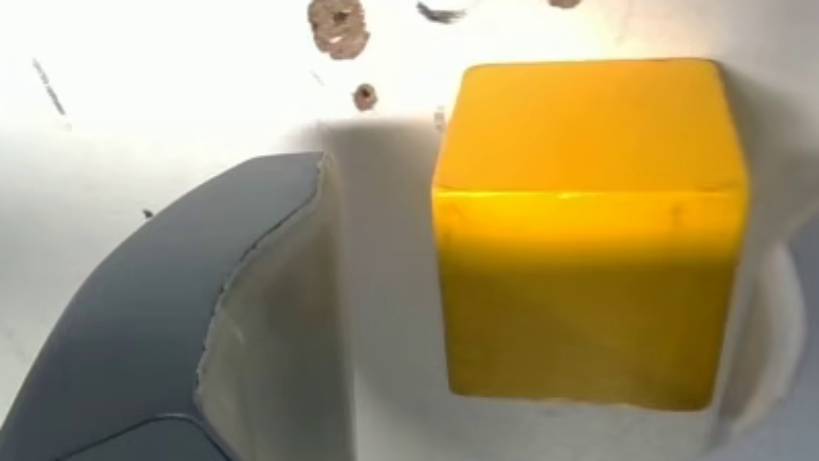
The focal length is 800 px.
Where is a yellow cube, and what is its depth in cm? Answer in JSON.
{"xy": [588, 226], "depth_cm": 9.9}
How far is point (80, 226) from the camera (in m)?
0.186
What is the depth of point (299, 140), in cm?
15.6
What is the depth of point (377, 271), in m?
0.171
